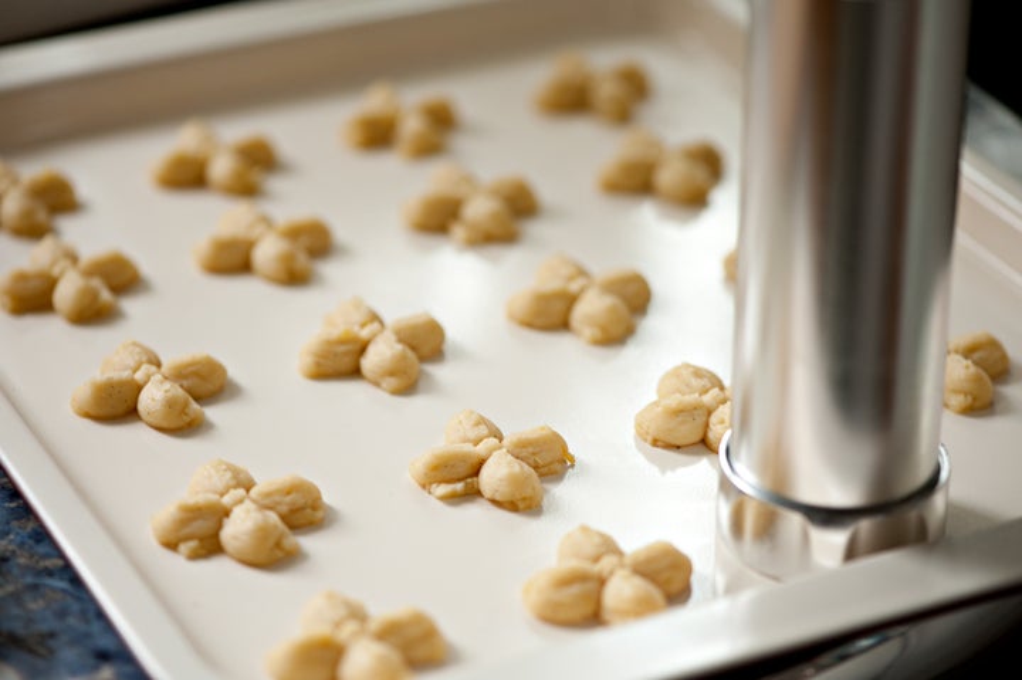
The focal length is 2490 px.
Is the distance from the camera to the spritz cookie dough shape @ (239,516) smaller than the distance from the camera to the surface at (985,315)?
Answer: Yes
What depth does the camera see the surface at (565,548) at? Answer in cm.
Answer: 51.2 centimetres
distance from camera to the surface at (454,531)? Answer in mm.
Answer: 529 millimetres
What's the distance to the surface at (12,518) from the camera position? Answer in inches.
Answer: 20.8 inches
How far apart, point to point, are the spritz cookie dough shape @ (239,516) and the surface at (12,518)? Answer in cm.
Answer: 5.0 centimetres
